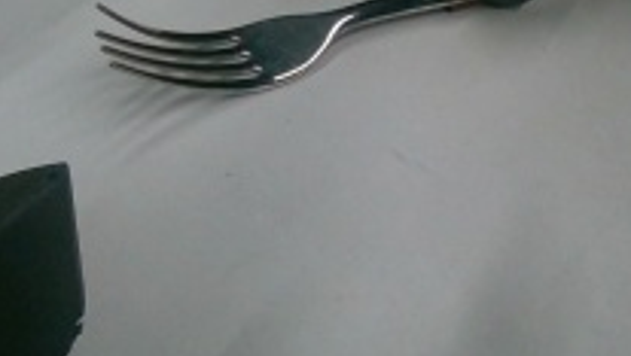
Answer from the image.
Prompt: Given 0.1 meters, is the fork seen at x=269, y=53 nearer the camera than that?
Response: No.

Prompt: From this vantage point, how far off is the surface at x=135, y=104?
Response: 16.7 centimeters, roughly.

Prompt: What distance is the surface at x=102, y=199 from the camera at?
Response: About 14.9 centimeters.

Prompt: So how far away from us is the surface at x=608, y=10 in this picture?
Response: Looks like 21.4 centimeters.

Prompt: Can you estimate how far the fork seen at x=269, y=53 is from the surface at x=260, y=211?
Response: Around 5.0 centimeters, point to point.

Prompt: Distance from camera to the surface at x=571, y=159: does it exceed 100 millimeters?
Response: Yes.

